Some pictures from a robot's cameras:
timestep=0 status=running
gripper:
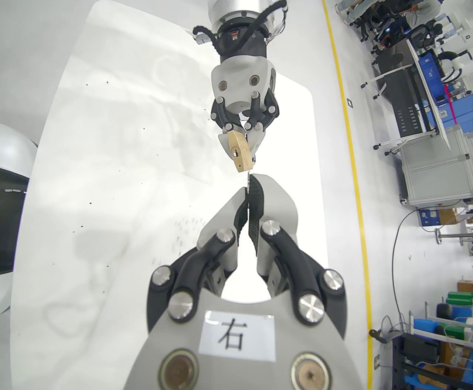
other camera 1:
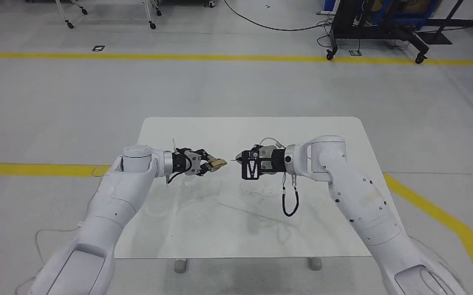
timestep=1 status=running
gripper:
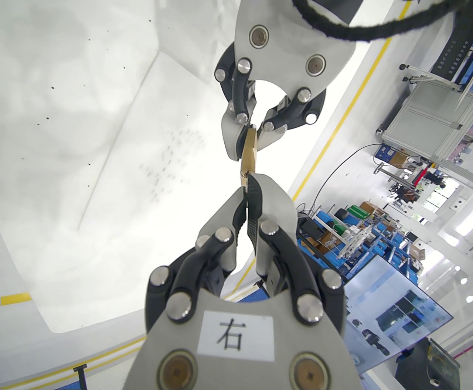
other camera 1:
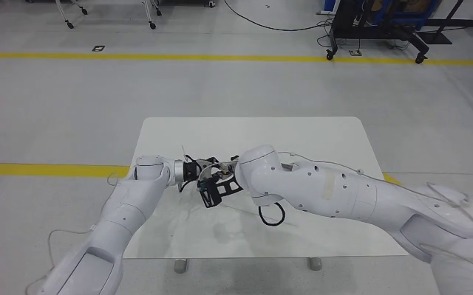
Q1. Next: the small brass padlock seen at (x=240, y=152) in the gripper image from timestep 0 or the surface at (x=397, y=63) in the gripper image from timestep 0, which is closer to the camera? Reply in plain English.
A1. Looks like the small brass padlock seen at (x=240, y=152) in the gripper image from timestep 0.

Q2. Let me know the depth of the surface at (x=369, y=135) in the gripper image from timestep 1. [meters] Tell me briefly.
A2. Around 2.59 m.

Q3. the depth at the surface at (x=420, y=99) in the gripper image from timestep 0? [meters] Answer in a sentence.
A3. It's about 2.17 m away.

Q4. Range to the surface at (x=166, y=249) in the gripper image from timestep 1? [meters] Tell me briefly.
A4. 0.40 m from the camera.

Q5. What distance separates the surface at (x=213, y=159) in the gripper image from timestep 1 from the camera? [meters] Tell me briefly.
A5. Roughly 0.32 m from the viewpoint.

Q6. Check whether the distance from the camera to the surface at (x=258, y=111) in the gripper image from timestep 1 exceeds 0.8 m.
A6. No.

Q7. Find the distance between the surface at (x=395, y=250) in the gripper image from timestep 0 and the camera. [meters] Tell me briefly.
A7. Looks like 2.15 m.

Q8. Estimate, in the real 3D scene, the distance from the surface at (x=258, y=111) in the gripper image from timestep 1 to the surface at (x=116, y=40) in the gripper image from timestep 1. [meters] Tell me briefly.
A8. Estimated: 0.22 m.

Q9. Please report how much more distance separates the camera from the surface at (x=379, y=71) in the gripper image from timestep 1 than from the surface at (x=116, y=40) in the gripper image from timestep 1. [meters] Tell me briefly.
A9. Estimated 1.62 m.

